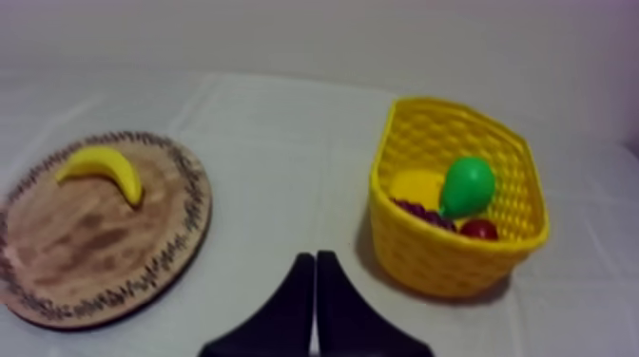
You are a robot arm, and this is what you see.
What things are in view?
A toy banana, a round wooden board, a yellow basket holding green, red and purple items, and a dark gripper.
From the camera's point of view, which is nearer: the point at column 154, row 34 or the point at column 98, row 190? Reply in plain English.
Should be the point at column 98, row 190.
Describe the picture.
A yellow banana lies on a round board to the left of a yellow basket of colorful fruit-like items on a white surface, with dark gripper fingers at the bottom.
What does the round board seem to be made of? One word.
Wood
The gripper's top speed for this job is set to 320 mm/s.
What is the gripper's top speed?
The gripper's top speed is 320 mm/s.
